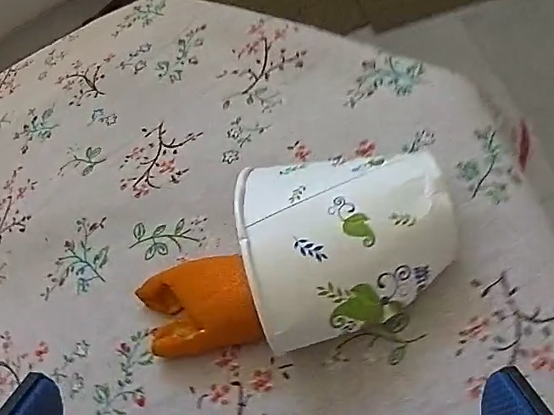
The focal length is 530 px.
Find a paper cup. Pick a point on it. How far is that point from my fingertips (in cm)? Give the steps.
Where the fingertips would meet: at (276, 377), depth ≈ 12.9 cm
Paper cup: at (341, 243), depth ≈ 18.5 cm
Forward = object depth - fingertip depth = 18.5 - 12.9 = 5.6 cm
Right of the fingertips ≈ 2.3 cm
Down from the fingertips ≈ -3.3 cm
Straight-line distance = √(forward² + right² + down²) = √(5.6² + 2.3² + (-3.3)²) = 6.9 cm
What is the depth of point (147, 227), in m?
0.271
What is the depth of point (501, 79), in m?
0.554
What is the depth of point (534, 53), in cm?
55.3
